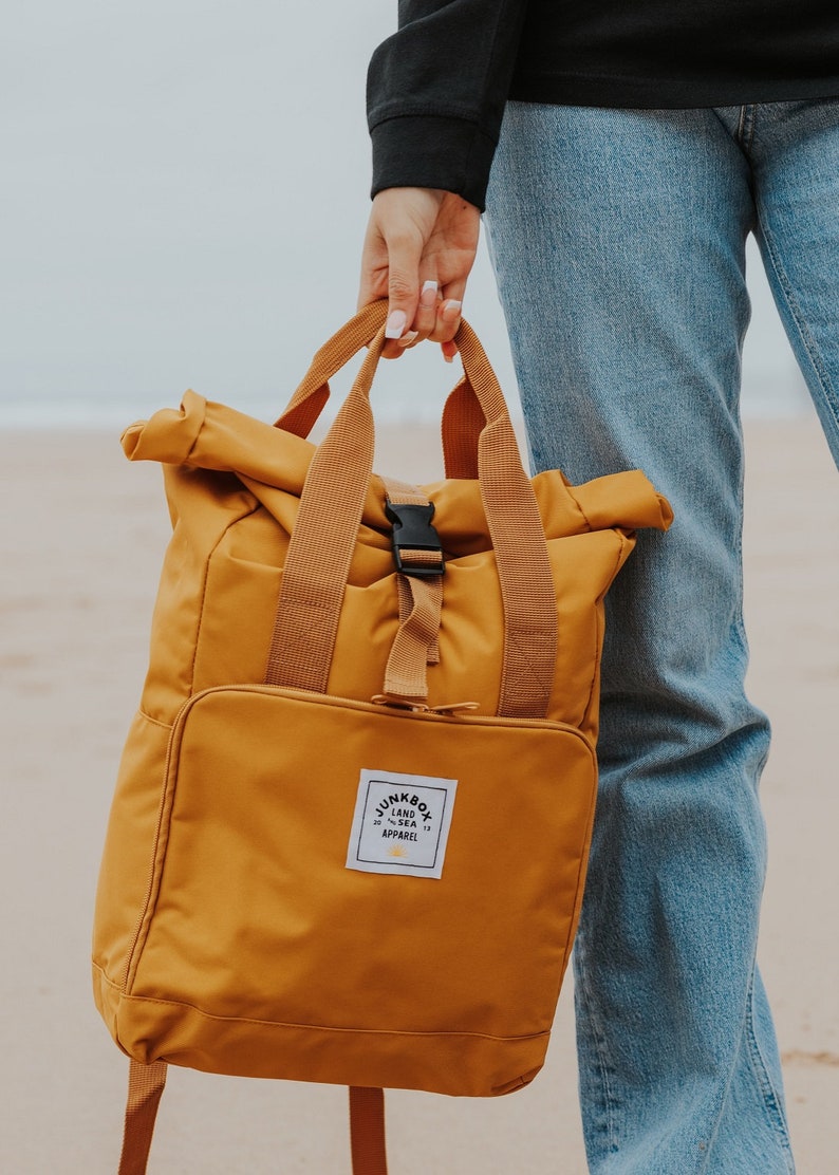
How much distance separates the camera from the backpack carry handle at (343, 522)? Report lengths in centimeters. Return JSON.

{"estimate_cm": 112.7}

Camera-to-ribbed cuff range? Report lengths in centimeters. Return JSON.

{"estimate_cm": 112.6}

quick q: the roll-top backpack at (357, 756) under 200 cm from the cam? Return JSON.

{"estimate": true}

